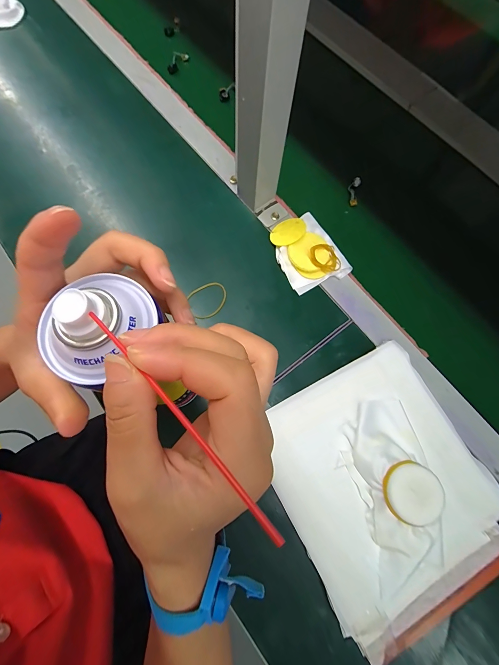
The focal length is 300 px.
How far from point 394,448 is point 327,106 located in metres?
0.965

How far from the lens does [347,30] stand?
546 millimetres

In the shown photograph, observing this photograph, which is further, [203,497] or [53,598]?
[53,598]

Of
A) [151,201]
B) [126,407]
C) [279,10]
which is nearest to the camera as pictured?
[126,407]

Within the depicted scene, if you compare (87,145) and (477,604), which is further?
(87,145)

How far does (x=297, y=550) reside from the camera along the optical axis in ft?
0.995

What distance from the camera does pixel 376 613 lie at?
0.280m

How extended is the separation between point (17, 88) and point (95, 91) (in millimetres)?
128

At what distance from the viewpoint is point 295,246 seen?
15.30 inches

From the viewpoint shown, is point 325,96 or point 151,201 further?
point 325,96

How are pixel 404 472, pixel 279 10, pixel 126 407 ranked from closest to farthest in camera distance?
pixel 126 407 → pixel 279 10 → pixel 404 472

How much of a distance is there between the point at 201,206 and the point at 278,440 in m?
0.325

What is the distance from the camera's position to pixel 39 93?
0.492m

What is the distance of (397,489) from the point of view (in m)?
0.293

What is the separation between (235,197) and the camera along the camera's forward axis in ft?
1.418

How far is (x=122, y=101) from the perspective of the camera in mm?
489

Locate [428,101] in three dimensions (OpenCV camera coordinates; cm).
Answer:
(30.7, -39.5, 51.2)

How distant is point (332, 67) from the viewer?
0.799m

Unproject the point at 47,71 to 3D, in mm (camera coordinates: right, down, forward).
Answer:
(-341, -442, 506)

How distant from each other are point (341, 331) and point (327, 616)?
29.3cm

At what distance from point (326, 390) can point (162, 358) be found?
26.6 centimetres

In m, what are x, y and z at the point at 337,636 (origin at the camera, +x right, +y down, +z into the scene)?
(0.084, 0.289, 0.284)

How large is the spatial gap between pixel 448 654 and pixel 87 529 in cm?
37.9
